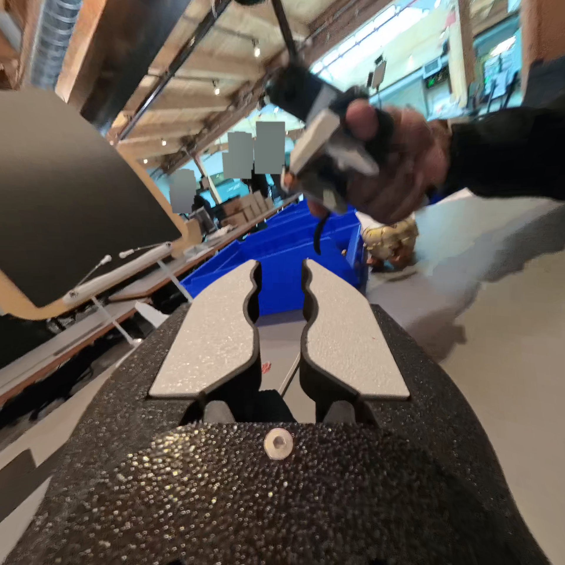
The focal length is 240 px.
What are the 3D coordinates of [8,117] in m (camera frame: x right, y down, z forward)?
(-0.526, -0.316, 0.454)

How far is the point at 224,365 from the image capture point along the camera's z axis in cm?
6.9

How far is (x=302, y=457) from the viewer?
1.85 inches

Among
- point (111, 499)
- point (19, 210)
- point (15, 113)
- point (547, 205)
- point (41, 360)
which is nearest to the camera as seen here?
point (111, 499)

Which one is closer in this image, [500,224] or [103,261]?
[500,224]

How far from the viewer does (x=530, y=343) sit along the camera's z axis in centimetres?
18.4

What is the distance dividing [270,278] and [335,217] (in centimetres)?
21.3

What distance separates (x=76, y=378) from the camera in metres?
1.561

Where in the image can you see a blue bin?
(284, 244)

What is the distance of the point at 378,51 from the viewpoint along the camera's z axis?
15.624 ft

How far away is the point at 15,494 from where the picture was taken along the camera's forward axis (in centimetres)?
27.2

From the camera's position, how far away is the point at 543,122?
0.243m

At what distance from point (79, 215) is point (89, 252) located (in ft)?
0.251

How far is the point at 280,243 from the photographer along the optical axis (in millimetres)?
538

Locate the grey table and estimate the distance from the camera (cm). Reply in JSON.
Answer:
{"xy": [489, 336], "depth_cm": 20.3}

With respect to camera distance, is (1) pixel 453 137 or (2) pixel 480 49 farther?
(2) pixel 480 49

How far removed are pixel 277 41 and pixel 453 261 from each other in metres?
6.447

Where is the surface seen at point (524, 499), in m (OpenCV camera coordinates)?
(0.122, 0.109, 0.119)

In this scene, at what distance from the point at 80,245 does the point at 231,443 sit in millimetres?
542
